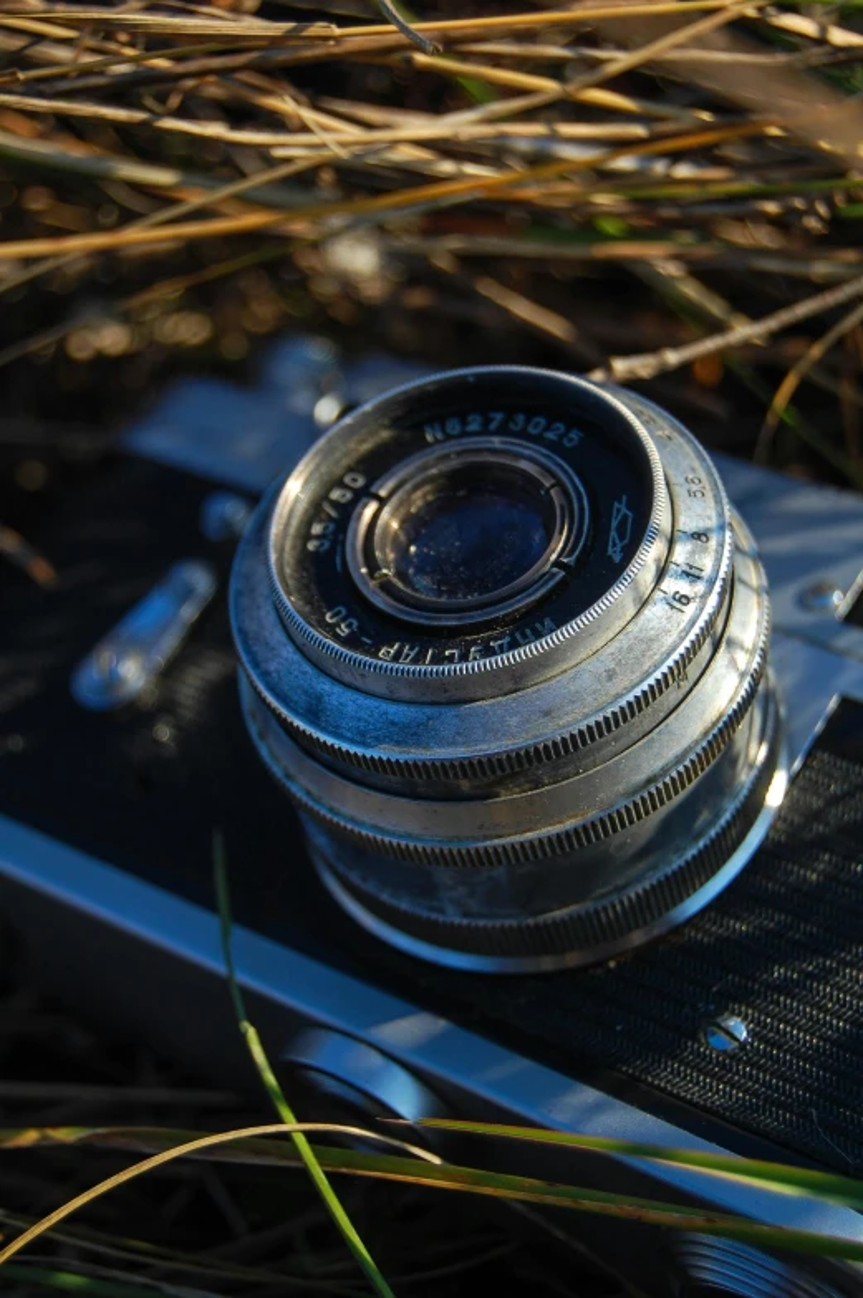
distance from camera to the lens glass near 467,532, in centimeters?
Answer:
19 cm.
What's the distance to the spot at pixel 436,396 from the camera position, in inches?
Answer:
8 in.
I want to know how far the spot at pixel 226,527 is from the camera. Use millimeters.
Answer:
238 mm.
